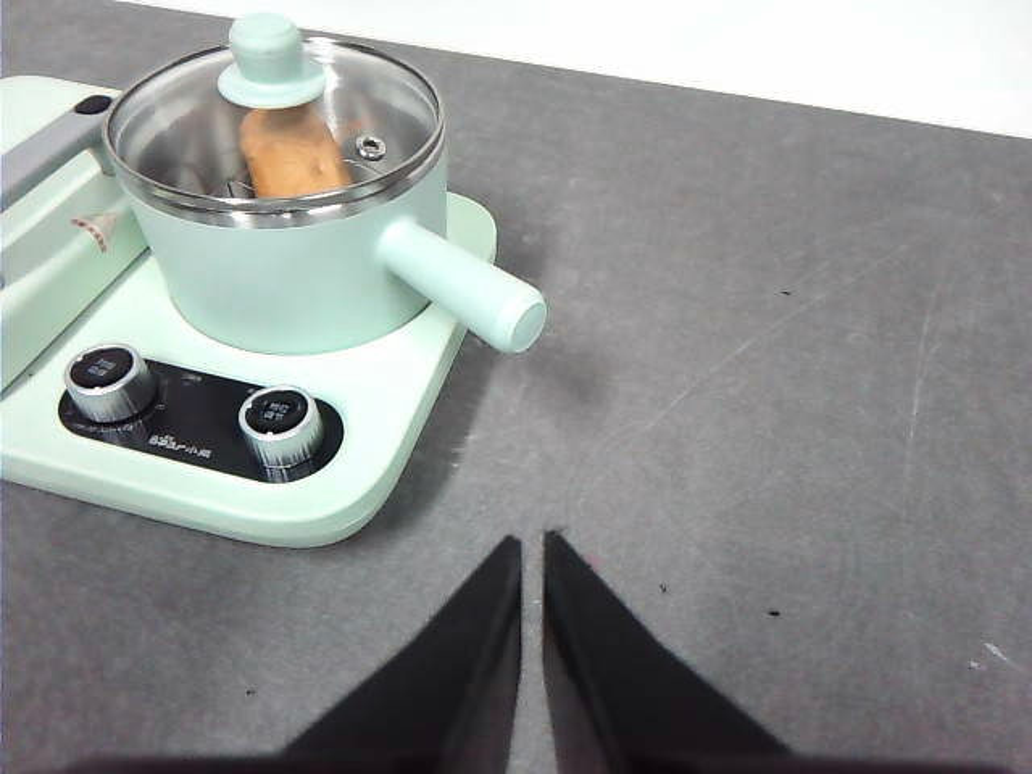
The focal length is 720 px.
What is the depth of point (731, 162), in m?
0.625
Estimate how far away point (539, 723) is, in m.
0.312
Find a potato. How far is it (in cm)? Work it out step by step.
Position in the image: (292, 157)
Opposite edges: (245, 158), (337, 143)
Size in the image = sqrt((337 - 245)^2 + (158 - 143)^2) = 93 px
True size: about 4.5 cm
Depth = focal length * true size / size in the image = 720 * 4.5 / 93 = 34.8 cm
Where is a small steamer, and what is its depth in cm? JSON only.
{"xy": [292, 242], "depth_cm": 32.1}
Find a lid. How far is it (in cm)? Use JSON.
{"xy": [276, 100], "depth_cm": 33.1}
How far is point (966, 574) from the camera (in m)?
0.369
